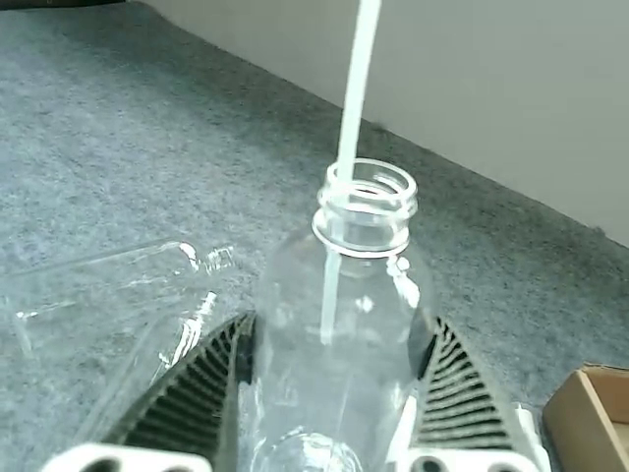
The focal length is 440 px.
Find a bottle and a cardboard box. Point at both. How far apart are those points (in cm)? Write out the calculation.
Bottle: pixel (332, 383), depth ≈ 11.5 cm
Cardboard box: pixel (586, 413), depth ≈ 22.0 cm
Difference across the image ≈ 13.6 cm
Depth difference = 22.0 − 11.5 = 10.5 cm
Straight-line distance = √(difference across the image² + depth difference²) = √(13.6² + 10.5²) = 17.2 cm
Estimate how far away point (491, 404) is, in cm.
9.2
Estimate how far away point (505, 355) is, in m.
0.28
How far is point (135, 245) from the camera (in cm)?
28.5
